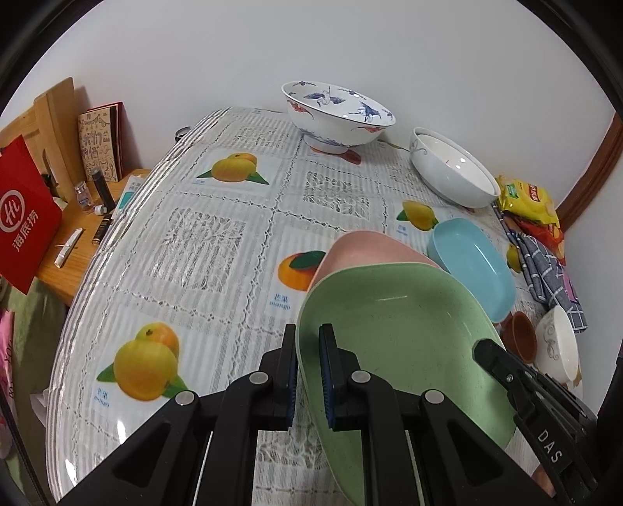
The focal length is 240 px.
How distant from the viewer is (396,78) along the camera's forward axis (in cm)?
31.5

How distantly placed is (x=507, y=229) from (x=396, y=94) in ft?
1.172

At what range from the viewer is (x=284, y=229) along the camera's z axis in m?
0.234

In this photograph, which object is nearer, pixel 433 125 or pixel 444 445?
pixel 444 445

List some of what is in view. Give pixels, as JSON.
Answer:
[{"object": "red paper bag", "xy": [23, 217]}, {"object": "wooden shelf", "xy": [74, 249]}]

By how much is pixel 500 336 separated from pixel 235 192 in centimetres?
36.7

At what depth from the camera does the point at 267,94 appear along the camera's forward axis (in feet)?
1.207

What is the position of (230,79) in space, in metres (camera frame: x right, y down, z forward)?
(-0.151, -0.373, 0.339)

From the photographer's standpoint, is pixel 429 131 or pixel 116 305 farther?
pixel 429 131

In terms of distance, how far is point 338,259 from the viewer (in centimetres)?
20.5

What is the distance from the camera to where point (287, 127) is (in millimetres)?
361

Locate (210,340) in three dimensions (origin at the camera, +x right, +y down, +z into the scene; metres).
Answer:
(-0.073, 0.052, 0.164)

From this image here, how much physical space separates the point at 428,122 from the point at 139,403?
602 mm

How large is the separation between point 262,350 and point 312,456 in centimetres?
8.9

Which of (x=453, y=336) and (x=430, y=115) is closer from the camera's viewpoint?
(x=453, y=336)

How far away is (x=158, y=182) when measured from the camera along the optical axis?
0.775 ft

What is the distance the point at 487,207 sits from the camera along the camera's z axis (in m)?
0.404

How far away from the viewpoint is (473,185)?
27.7 cm
